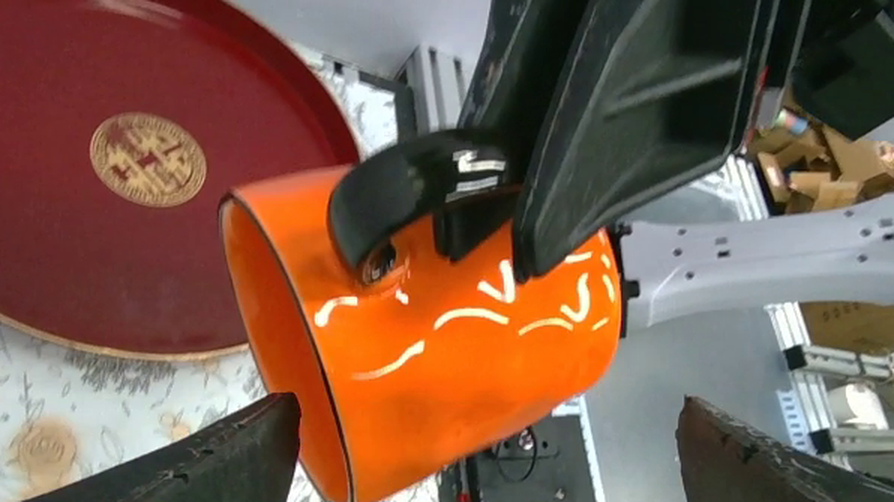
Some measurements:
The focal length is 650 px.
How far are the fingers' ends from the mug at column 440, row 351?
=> 19 millimetres
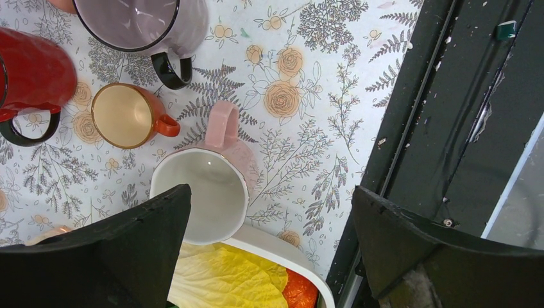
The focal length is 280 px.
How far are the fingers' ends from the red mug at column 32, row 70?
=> 273 millimetres
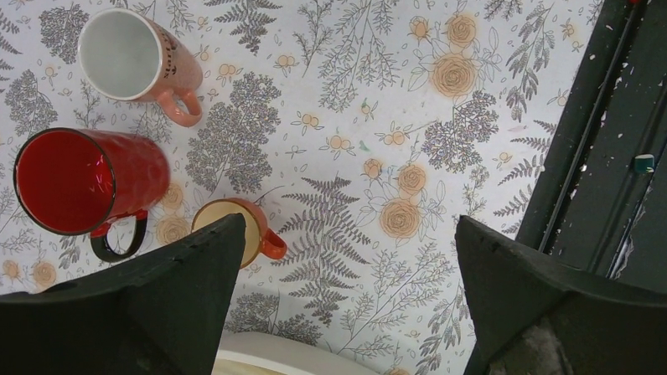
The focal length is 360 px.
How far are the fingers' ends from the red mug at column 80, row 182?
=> 323 millimetres
